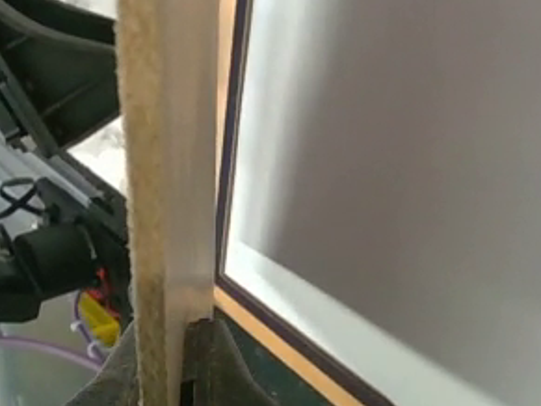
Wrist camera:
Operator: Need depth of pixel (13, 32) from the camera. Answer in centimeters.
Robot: roughly 39.1 centimeters
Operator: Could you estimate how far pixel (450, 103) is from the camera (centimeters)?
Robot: roughly 34.2 centimeters
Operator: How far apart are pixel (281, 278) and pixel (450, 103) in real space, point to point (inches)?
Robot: roughly 6.8 inches
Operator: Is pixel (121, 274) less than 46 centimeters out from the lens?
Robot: no
